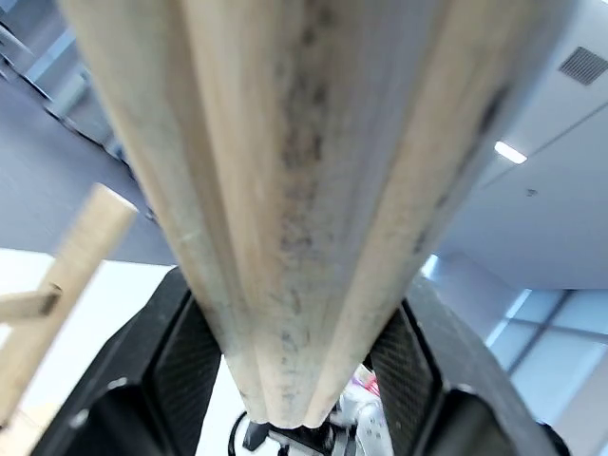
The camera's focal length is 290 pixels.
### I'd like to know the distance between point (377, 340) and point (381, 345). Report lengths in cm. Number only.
0.3

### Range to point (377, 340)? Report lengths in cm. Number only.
7.5

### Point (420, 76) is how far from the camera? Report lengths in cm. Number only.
3.0

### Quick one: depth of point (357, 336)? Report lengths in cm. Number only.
6.7

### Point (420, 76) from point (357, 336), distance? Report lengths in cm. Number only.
5.4

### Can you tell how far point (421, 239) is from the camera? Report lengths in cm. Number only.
4.6

